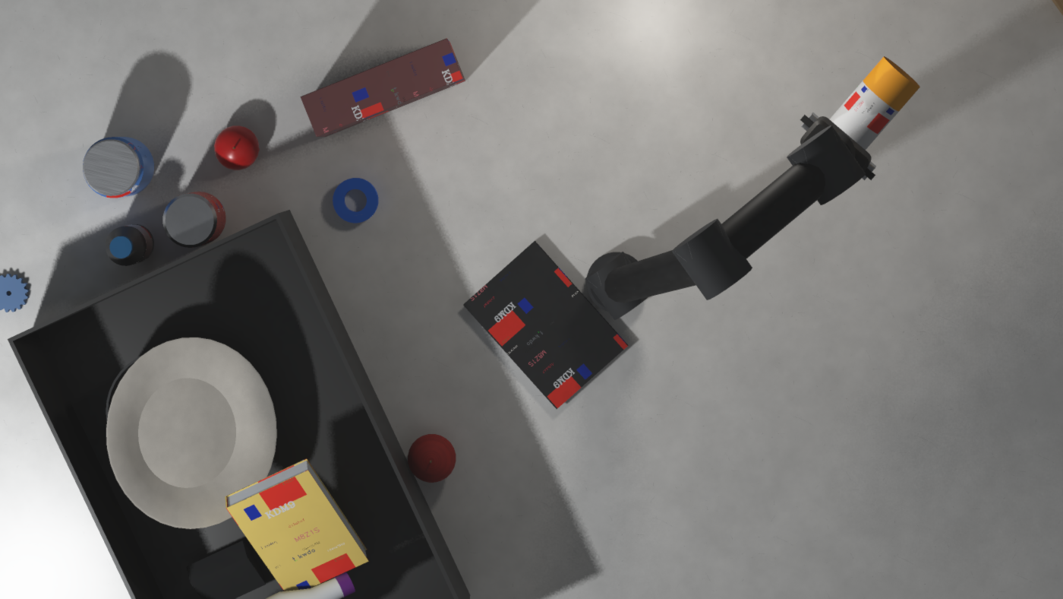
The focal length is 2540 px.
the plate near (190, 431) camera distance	11.3 ft
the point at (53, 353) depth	11.7 ft
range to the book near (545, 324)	11.6 ft
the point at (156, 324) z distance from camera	11.7 ft
